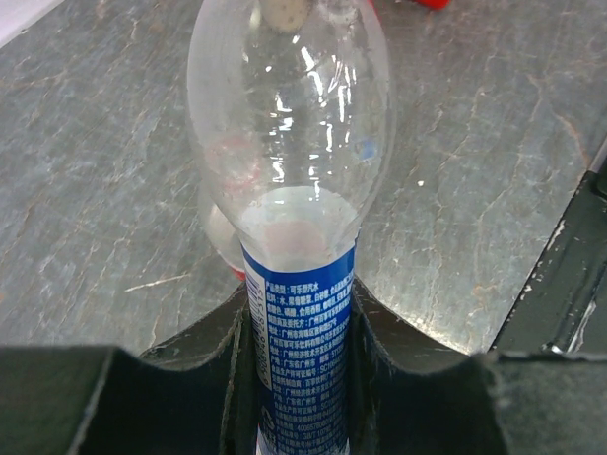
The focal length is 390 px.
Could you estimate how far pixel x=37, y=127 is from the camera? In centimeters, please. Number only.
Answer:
47.0
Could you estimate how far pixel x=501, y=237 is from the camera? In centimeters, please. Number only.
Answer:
41.8
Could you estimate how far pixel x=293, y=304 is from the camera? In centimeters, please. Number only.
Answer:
8.7
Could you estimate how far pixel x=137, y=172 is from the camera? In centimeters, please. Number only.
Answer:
44.8
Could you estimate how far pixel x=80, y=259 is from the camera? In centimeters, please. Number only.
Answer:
41.3
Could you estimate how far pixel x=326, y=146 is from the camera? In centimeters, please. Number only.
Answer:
8.1
